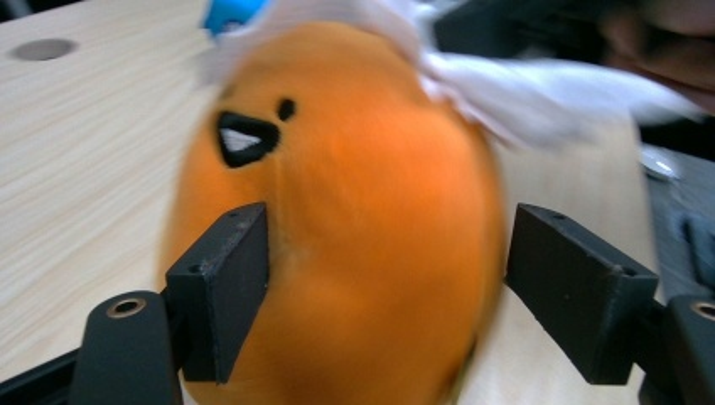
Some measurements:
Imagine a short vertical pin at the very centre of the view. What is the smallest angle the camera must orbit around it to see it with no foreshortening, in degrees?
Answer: 46
